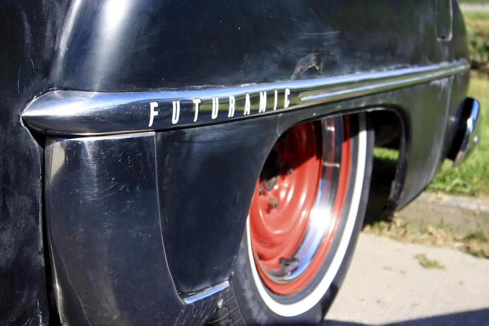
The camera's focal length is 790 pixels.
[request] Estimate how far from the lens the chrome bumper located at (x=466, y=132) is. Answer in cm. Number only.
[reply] 276.8
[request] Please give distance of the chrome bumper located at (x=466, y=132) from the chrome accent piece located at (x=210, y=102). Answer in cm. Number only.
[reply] 129.7
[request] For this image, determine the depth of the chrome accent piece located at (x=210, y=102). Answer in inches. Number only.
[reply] 70.6
